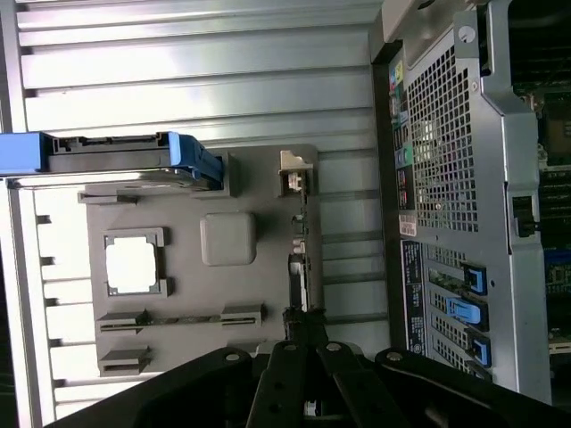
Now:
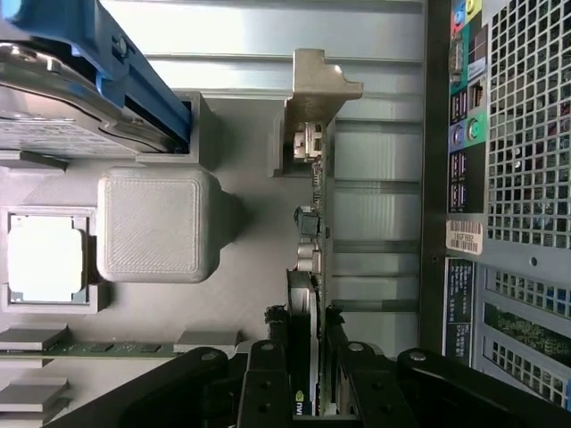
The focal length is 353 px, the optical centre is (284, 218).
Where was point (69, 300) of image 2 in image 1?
[148, 290]
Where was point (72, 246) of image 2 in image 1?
[148, 255]
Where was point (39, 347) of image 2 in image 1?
[133, 321]
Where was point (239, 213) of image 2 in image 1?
[257, 222]
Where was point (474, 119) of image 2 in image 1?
[406, 149]
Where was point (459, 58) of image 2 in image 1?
[395, 107]
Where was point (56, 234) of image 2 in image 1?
[137, 247]
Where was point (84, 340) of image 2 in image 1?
[158, 317]
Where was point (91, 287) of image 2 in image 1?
[161, 281]
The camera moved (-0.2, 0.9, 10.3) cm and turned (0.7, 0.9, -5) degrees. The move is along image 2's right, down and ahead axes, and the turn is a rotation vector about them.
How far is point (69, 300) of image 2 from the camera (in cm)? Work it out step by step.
Same point in image 1: (148, 290)
Lens distortion: small
Without the rotation = (148, 290) rotated by (-0.7, -0.9, 5) degrees = (135, 282)
Parallax in x = 135 - 69 = 66 px
Pixels from centre = 135 - 284 = -149 px
Depth = (focal length * move right - pixels from centre * move ahead) / parallax = (353 * (-0.2) - (-149) * 10.3) / 66 = (-70.6 - (-1534.7)) / 66 = 1464.1 / 66 = 22.2 cm
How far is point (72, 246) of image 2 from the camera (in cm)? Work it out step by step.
Same point in image 1: (148, 255)
Lens distortion: small
Without the rotation = (148, 255) rotated by (-0.7, -0.9, 5) degrees = (139, 247)
Parallax in x = 139 - 72 = 67 px
Pixels from centre = 139 - 284 = -145 px
Depth = (focal length * move right - pixels from centre * move ahead) / parallax = (353 * (-0.2) - (-145) * 10.3) / 67 = (-70.6 - (-1493.5)) / 67 = 1422.9 / 67 = 21.2 cm
